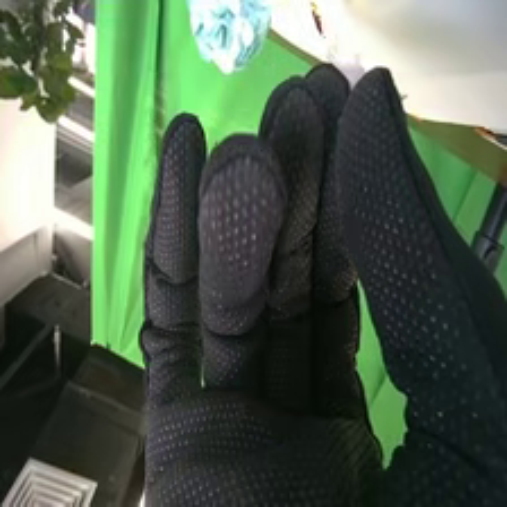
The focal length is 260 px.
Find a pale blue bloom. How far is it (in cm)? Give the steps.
Pixel: (229, 28)
Edge pixels: (195, 37), (263, 37)
Size in pixels = 263 − 195 = 68 px
Real size ≈ 3.7 cm
Depth = focal length × real size / size in pixels = 260 × 3.7 / 68 = 14.1 cm
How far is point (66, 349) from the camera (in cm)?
228.7
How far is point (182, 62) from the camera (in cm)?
108.0
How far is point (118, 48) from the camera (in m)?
1.051
